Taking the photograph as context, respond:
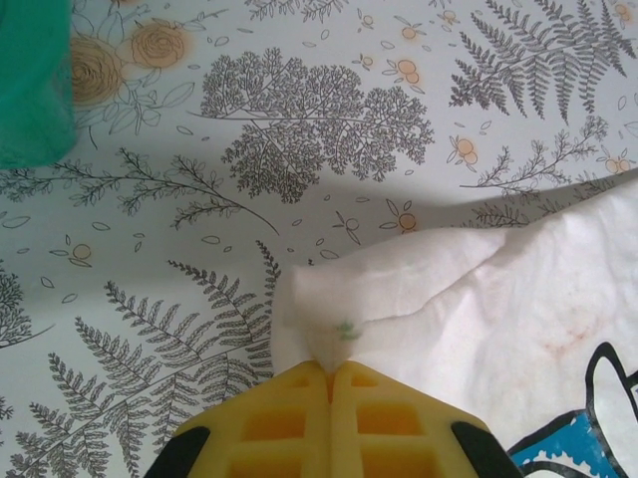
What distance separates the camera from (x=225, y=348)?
7.24 inches

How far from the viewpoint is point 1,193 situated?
0.178 meters

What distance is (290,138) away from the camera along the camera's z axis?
0.211 metres

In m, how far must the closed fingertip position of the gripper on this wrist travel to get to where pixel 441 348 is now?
0.105

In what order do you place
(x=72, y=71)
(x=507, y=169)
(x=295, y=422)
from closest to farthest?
(x=295, y=422) < (x=72, y=71) < (x=507, y=169)

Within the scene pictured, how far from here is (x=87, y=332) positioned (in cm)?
17.4

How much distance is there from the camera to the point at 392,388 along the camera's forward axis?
0.252 ft

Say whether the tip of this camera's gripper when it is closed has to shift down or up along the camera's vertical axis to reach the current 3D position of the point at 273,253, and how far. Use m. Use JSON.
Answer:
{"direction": "up", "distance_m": 0.027}

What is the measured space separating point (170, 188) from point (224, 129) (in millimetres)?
42

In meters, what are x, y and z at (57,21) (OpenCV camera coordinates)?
(-0.065, -0.053, 0.094)

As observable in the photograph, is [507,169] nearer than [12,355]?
No

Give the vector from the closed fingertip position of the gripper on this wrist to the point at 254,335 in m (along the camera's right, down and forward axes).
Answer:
(-0.035, 0.012, 0.094)

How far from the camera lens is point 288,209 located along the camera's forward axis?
0.203 m

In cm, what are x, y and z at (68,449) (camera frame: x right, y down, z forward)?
(-10.8, 9.0, 16.4)

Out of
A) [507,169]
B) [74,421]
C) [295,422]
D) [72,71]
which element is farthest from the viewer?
[507,169]

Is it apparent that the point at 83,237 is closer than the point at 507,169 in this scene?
Yes

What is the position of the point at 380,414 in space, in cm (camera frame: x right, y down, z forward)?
(1.1, 3.3, 7.2)

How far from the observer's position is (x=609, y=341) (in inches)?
8.58

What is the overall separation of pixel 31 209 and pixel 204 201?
78 millimetres

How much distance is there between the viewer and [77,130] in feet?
0.623

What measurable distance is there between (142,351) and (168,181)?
82 millimetres

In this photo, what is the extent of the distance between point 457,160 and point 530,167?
0.163 feet

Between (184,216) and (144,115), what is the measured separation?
0.190 feet

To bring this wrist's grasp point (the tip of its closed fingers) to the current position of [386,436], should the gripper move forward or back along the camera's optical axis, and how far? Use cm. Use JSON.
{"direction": "back", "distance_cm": 3.3}

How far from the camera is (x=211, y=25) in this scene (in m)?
0.215

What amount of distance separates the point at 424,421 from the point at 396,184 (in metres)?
0.166
